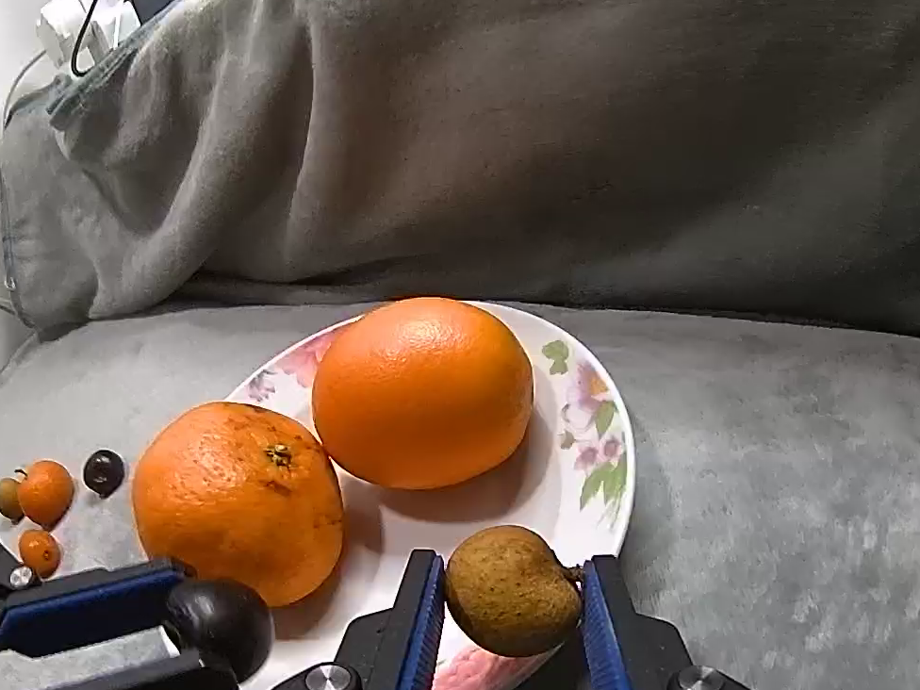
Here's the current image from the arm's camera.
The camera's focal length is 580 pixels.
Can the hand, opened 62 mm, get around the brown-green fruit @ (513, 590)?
Yes
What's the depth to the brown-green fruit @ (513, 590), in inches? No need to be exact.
4 in
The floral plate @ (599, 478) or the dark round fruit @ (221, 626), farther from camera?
The floral plate
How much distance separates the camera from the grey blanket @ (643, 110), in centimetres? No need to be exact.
19 cm
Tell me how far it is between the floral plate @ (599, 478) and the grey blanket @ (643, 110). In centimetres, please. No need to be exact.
14 cm
